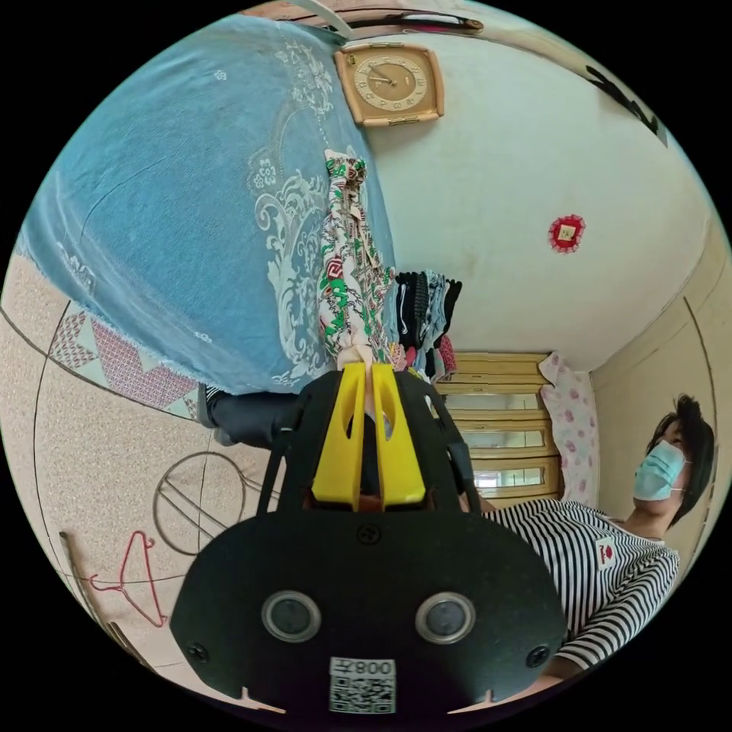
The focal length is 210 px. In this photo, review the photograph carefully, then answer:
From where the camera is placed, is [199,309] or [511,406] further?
[511,406]

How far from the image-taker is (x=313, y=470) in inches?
2.64

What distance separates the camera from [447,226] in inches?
38.14

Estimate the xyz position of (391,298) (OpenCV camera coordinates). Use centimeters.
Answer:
(11.9, -39.6, 112.3)

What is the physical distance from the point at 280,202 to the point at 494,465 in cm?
221.6

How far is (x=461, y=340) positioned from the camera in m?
1.970

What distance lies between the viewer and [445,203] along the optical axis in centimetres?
84.4

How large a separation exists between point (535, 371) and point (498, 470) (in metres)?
1.083

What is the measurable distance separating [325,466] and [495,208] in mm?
1322

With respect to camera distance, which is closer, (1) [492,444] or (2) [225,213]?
(2) [225,213]

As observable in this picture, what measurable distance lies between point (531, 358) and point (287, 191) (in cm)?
250.7

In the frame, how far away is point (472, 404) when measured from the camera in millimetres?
1912

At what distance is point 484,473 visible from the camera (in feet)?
5.494

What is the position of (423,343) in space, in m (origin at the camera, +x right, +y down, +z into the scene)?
(0.332, -0.172, 1.288)

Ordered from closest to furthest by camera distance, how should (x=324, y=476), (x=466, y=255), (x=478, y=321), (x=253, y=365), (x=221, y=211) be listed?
(x=324, y=476), (x=221, y=211), (x=253, y=365), (x=466, y=255), (x=478, y=321)

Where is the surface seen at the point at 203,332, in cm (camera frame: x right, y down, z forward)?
(-17.7, -4.1, 18.6)

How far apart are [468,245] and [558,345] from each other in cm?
166.3

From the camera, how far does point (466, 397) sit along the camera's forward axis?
1.952m

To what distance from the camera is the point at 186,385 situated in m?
0.539

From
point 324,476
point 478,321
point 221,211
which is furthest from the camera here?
point 478,321

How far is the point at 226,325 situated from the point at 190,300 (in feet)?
0.170

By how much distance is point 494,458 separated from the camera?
5.546 ft

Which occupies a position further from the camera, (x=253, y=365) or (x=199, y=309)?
(x=253, y=365)
